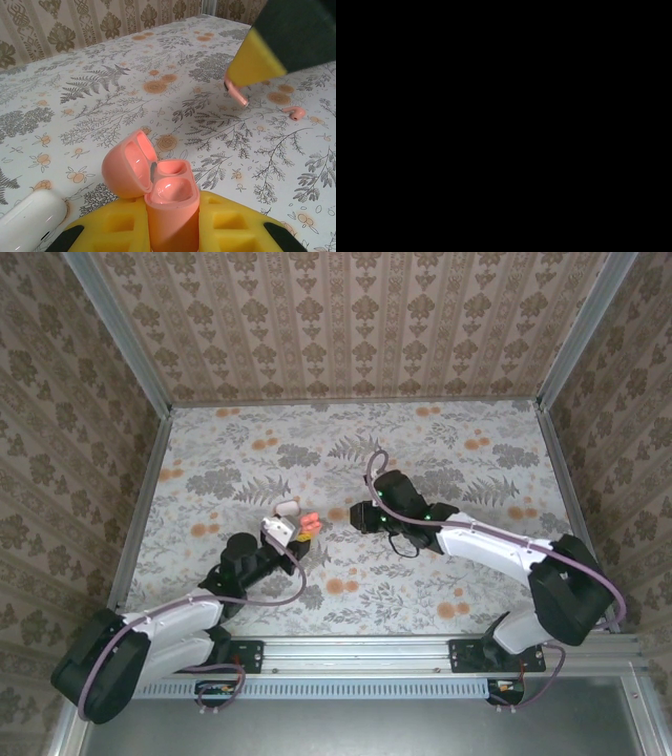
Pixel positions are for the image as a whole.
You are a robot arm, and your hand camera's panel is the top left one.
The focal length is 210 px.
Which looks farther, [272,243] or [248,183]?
[248,183]

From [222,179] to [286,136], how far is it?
0.412 feet

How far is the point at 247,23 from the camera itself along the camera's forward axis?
73.7cm

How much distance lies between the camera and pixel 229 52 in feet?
1.648

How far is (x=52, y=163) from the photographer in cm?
24.9

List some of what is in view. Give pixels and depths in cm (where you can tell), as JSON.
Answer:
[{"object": "floral-patterned table", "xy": [105, 105], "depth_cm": 33.8}, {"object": "salmon-pink plastic charging case", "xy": [169, 201]}]

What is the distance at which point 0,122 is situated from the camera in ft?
1.003

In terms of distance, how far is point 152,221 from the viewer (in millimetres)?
72

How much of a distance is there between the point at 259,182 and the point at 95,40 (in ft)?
1.815

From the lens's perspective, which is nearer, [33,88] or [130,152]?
[130,152]

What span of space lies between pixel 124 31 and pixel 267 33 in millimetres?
586

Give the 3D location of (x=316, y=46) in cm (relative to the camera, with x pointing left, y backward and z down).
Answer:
(-8.0, -11.1, -4.4)

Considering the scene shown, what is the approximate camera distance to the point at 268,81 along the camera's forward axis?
39.8 centimetres

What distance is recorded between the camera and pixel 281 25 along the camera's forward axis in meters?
0.115

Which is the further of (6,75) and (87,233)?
(6,75)

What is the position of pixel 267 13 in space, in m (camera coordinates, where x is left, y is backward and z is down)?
(-0.056, -0.116, -0.065)

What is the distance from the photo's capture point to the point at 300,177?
235 mm
